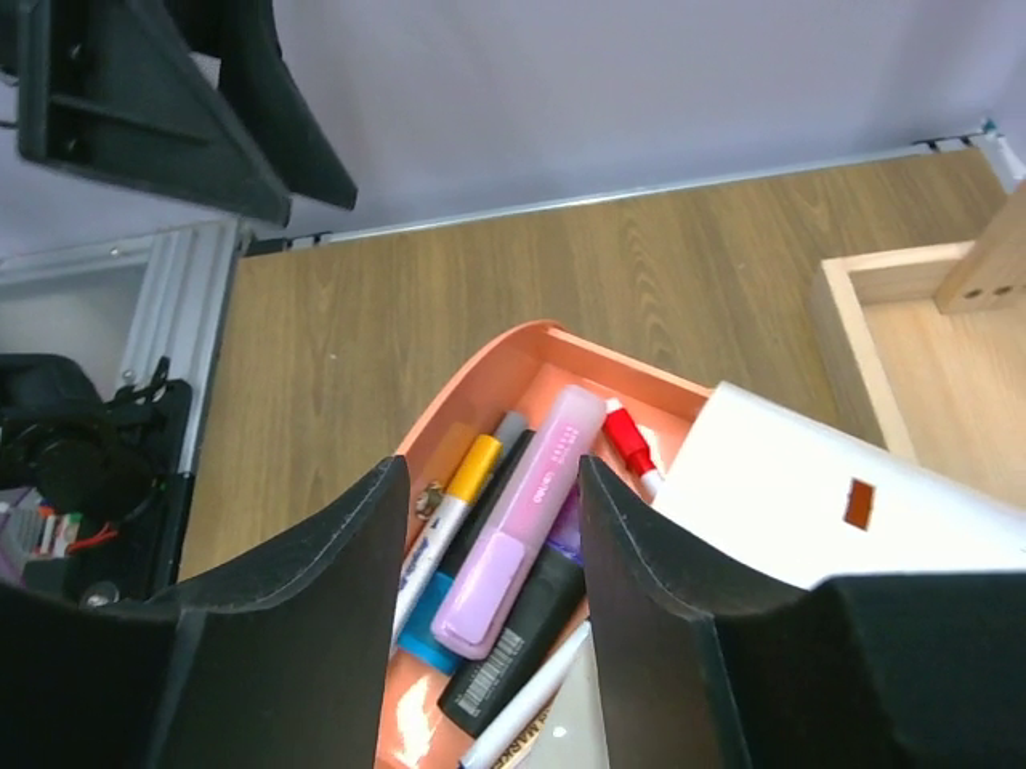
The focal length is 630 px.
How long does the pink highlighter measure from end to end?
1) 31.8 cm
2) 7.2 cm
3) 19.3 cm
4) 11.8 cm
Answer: 4
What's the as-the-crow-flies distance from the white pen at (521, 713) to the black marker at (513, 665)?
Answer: 1.7 cm
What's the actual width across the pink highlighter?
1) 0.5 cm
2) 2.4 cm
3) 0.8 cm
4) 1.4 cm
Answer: 2
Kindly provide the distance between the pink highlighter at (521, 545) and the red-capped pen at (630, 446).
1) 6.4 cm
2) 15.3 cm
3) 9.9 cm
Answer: 1
